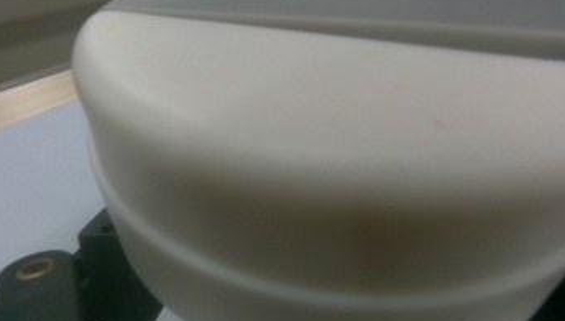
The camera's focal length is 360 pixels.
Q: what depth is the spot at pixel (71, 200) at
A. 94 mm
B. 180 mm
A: B. 180 mm
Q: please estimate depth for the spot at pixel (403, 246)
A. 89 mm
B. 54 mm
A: B. 54 mm
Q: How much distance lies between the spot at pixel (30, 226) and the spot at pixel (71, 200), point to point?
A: 21 mm
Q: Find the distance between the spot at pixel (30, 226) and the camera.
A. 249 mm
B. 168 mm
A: B. 168 mm
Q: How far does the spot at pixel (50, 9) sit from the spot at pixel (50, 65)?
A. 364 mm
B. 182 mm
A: B. 182 mm
